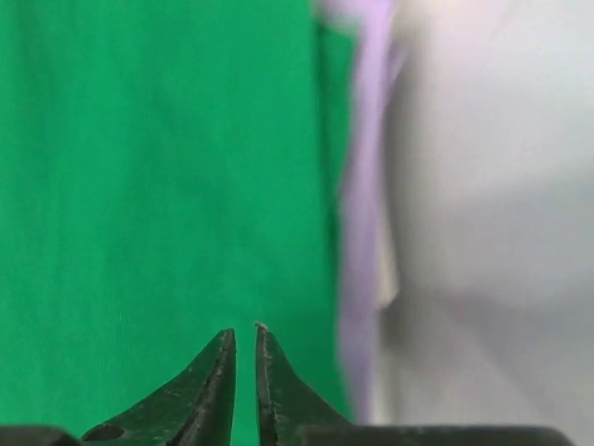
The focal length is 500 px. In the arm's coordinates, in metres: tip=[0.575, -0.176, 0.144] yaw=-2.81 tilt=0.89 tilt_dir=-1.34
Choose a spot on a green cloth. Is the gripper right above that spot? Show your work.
Green cloth: pixel (88, 163)
Where the gripper would land: (233, 325)
Error right in the picture: about -0.059 m
Error up in the picture: about 0.066 m
Picture right, in the arm's axes = (cos(yaw), sin(yaw)) = (cos(-2.81), sin(-2.81)) = (-0.946, -0.326)
Picture up, in the arm's axes = (-sin(yaw), cos(yaw)) = (0.326, -0.946)
Move = error right * picture right + error up * picture up = -0.059 * (-0.946, -0.326) + 0.066 * (0.326, -0.946) = (0.077, -0.043) m
Target = tip + move = (0.575, -0.176) + (0.077, -0.043) = (0.652, -0.219) m
Length of the move = sqrt(0.077^2 + (-0.043)^2) = 0.088 m
Lined up (within 0.02 m)? 0.088 >= 0.02, so no
